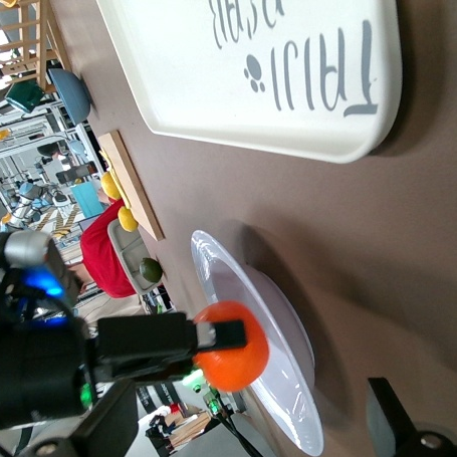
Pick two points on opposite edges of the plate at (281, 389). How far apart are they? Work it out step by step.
Actual span ≈ 16.9 cm
Edge pixels: (218, 242), (323, 446)
Apparent span = sqrt((323 - 218)^2 + (446 - 242)^2) = 229 px
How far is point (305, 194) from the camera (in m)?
0.218
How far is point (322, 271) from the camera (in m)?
0.241
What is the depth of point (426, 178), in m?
0.137
